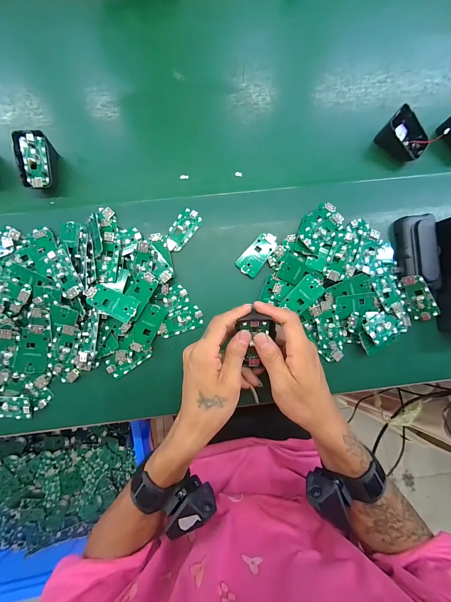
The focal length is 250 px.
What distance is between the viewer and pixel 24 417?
1.057 feet

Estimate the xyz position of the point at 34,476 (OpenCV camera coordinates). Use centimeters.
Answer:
(-48.0, 44.2, 62.6)

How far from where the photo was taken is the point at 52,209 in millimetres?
352

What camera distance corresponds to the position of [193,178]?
367 millimetres

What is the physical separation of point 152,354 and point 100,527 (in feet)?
0.650

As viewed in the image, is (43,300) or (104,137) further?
(104,137)

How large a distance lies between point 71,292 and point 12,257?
93mm

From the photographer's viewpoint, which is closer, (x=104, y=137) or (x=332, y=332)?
(x=332, y=332)

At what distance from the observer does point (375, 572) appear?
0.250 meters

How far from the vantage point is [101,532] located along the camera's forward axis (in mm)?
279

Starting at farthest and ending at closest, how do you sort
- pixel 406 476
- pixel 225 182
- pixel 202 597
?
pixel 406 476, pixel 225 182, pixel 202 597

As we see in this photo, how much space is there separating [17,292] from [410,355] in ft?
1.743

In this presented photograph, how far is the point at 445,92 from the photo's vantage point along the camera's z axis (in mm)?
399

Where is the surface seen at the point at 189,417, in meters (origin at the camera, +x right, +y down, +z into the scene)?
(-0.036, 0.118, 0.251)

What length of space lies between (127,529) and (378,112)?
0.653 m

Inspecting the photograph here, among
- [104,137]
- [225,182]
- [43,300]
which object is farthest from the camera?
[104,137]

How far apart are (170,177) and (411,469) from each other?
1412mm

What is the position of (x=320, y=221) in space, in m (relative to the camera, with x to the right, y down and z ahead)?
(0.130, -0.108, 0.339)

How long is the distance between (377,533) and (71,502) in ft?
2.284

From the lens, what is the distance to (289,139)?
0.384 meters

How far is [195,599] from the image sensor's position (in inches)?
8.71

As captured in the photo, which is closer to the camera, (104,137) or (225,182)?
(225,182)

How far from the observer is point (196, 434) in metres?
0.247
